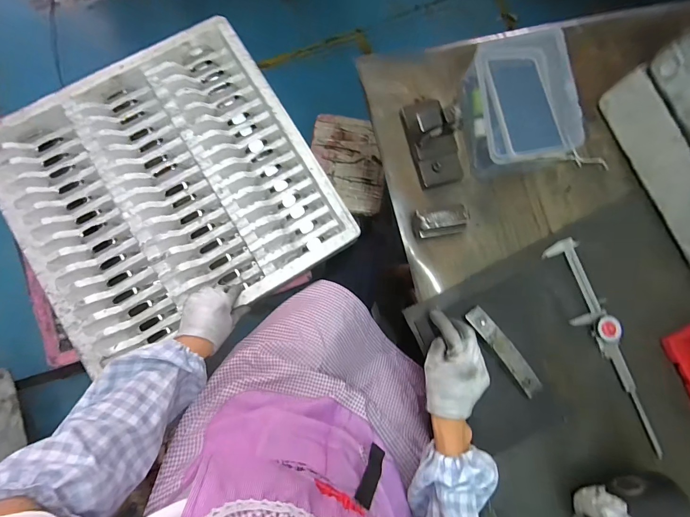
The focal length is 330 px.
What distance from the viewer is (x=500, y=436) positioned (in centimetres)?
45.1

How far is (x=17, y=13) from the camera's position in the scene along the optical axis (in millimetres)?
1403

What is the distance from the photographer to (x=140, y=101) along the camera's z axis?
693 mm

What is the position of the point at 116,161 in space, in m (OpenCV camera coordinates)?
(-0.442, -0.189, 0.642)

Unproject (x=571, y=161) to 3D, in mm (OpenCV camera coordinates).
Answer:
(363, -156, 532)

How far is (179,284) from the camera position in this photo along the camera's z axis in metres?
0.62

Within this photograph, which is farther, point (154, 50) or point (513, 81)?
point (154, 50)

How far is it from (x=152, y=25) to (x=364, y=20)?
94.1 centimetres

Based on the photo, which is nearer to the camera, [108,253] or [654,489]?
[654,489]

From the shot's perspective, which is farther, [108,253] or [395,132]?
[108,253]

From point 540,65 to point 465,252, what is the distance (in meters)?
0.29

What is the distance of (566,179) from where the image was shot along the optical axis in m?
0.53

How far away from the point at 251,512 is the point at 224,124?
0.67m

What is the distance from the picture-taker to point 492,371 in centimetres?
44.8

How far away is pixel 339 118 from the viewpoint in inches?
37.67

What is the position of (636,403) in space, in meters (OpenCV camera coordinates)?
(0.429, 0.213, 0.487)

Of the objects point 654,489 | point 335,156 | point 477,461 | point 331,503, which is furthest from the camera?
point 335,156

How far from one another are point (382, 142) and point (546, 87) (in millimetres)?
243

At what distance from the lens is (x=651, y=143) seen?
1.635 feet

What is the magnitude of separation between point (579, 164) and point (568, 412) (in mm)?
377

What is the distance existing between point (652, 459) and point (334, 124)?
95.5 cm

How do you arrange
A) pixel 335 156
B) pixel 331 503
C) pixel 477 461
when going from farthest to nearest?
pixel 335 156, pixel 477 461, pixel 331 503

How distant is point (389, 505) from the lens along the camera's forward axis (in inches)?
16.44
